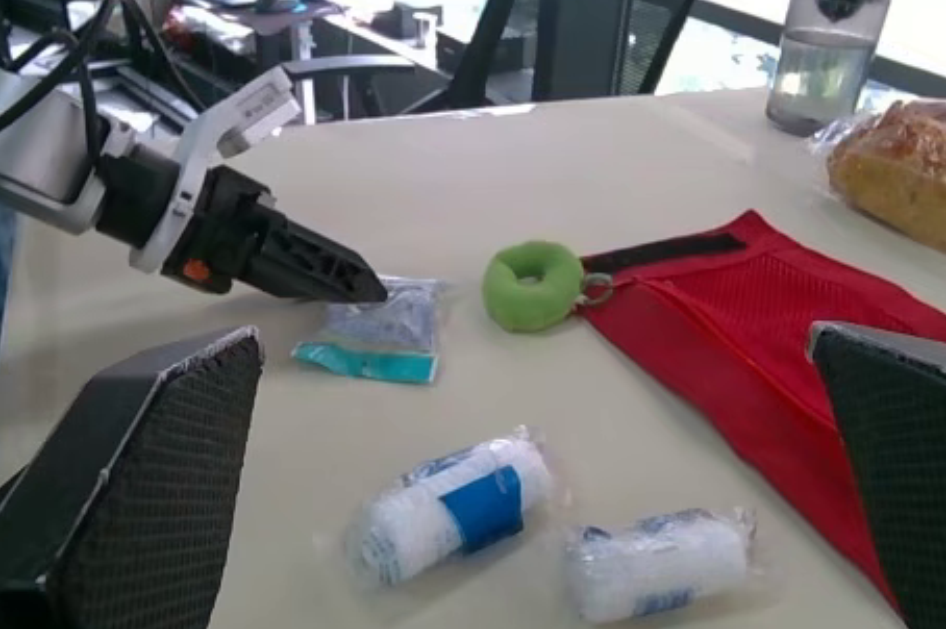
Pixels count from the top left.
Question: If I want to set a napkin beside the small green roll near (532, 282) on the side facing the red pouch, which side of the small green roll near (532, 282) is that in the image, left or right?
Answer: right

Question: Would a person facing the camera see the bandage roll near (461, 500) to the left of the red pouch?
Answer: no

